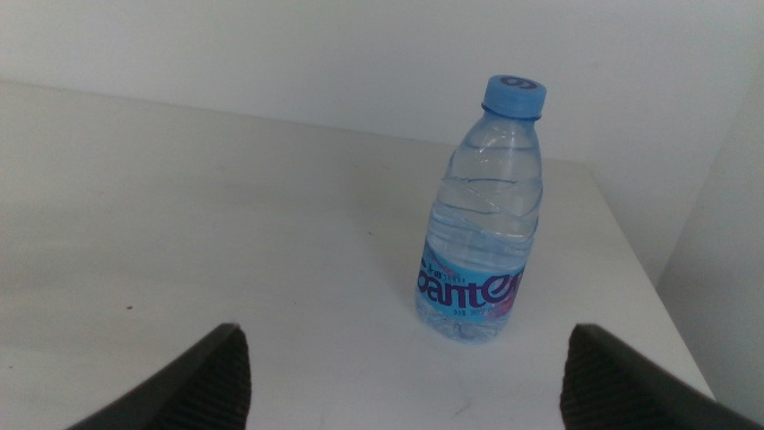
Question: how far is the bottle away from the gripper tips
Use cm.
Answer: 19.2 centimeters

